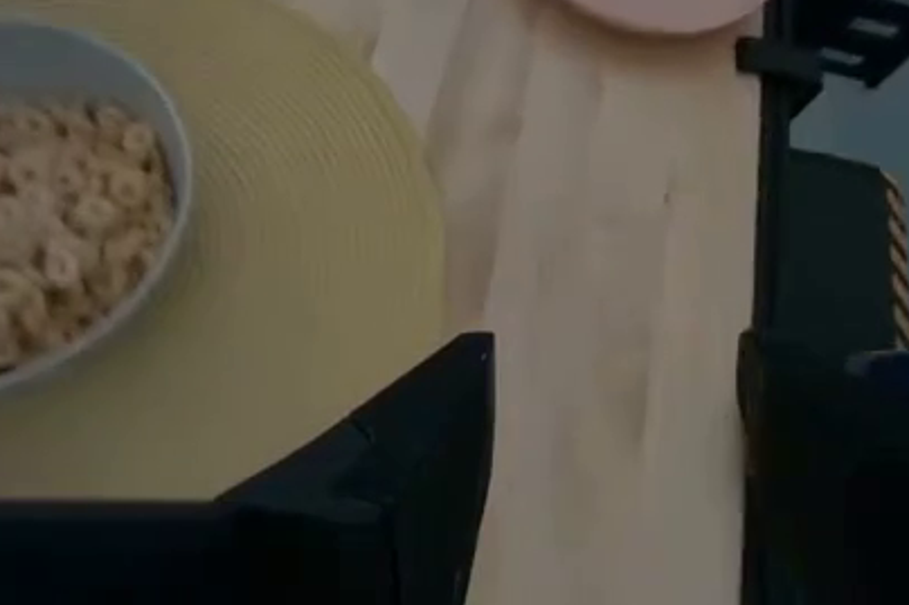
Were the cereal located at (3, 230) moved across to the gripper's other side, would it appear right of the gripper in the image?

Yes

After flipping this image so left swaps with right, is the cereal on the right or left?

Right

